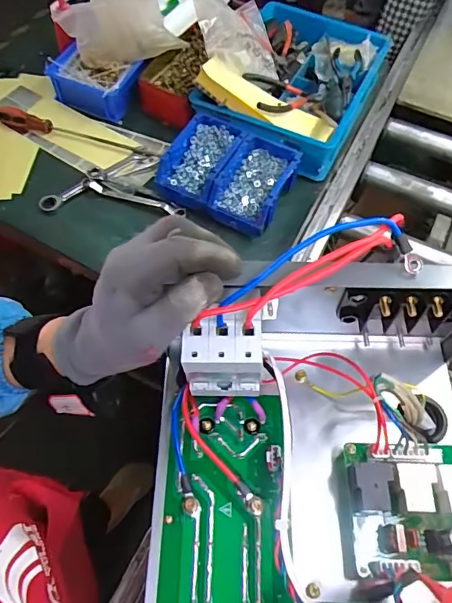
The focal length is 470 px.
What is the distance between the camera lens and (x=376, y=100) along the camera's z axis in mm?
1010

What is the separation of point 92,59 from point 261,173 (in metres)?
0.408

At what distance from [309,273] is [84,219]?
564 mm

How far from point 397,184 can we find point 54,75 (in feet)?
2.264

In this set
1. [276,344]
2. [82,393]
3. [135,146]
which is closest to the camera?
[82,393]

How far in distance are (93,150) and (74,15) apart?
22.4 cm

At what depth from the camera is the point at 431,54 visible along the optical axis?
1.087m

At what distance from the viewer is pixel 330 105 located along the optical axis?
0.835 metres

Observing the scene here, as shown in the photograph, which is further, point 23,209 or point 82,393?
point 23,209

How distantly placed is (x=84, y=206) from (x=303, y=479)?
594 millimetres

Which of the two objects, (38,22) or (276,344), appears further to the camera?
(38,22)

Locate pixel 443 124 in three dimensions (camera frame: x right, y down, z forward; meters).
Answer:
(0.474, -0.387, 1.026)

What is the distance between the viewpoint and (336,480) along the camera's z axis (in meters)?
0.384

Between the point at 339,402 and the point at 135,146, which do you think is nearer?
the point at 339,402

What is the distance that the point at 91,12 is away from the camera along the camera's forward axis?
31.83 inches

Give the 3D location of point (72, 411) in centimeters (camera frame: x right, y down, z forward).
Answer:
(-13.2, 9.4, 40.5)

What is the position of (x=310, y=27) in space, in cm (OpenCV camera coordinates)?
(17.6, -57.2, 97.8)

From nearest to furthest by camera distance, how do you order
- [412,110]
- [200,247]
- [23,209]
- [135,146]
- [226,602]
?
[200,247]
[226,602]
[23,209]
[135,146]
[412,110]

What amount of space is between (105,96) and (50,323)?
640mm

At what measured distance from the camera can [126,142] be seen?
0.882m

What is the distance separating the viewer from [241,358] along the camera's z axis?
0.312 metres

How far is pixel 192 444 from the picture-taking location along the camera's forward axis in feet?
1.267

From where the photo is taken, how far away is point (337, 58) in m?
0.931
